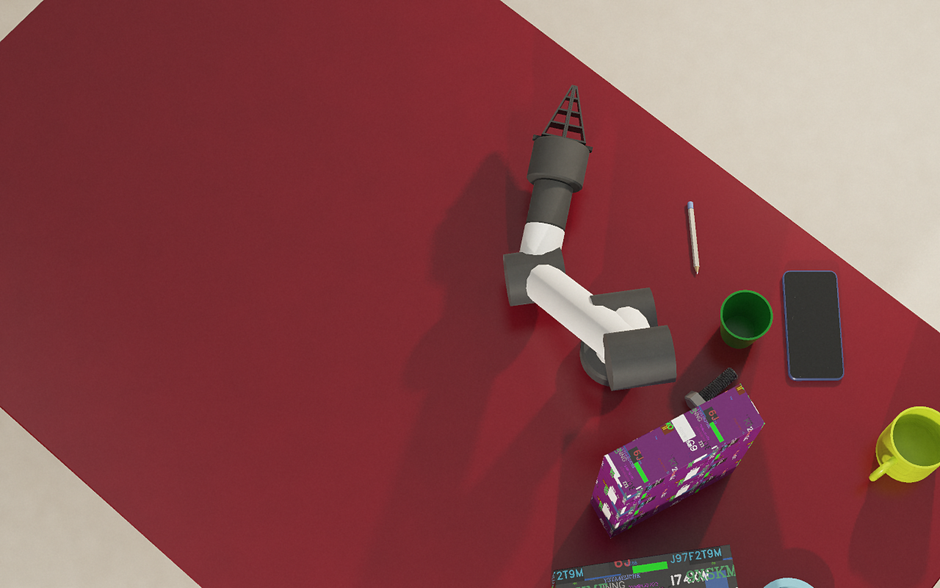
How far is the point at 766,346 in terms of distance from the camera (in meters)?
2.356

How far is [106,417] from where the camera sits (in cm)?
233.1

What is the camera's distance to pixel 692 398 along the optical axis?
2.301 meters

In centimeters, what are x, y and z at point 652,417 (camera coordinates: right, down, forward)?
(25.3, 17.1, 232.5)

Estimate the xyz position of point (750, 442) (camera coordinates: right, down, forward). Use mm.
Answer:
(353, 187, 2113)

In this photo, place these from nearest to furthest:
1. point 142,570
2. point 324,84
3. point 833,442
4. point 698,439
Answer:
1. point 698,439
2. point 833,442
3. point 324,84
4. point 142,570

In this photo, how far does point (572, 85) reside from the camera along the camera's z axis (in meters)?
2.379

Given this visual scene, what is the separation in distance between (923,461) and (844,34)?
4.222 feet

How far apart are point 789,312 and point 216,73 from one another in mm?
911

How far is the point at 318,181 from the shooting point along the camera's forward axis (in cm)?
244.0

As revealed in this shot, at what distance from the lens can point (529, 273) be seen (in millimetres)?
2286

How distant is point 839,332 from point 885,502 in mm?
244

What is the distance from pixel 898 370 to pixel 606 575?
529mm

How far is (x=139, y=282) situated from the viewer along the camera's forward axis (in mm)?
2393

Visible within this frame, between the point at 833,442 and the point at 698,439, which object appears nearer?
the point at 698,439

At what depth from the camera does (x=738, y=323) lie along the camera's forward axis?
7.751 ft

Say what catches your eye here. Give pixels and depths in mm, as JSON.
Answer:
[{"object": "mug", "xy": [909, 445], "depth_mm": 2305}, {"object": "phone", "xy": [812, 325], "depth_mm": 2356}]

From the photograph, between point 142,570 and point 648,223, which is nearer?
point 648,223
